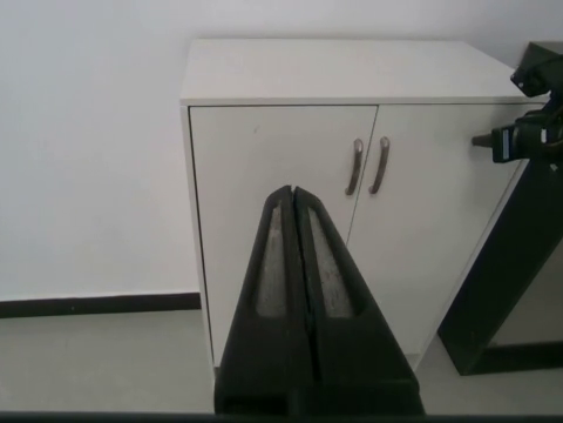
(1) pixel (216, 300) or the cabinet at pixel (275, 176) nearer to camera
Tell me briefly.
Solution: The cabinet at pixel (275, 176), by the look of it.
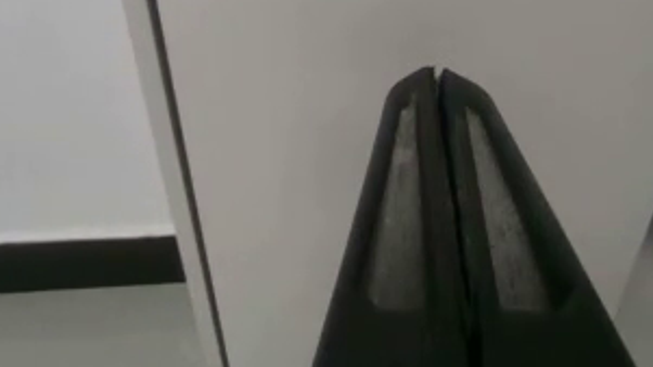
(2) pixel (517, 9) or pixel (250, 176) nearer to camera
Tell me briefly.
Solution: Pixel (517, 9), by the look of it.
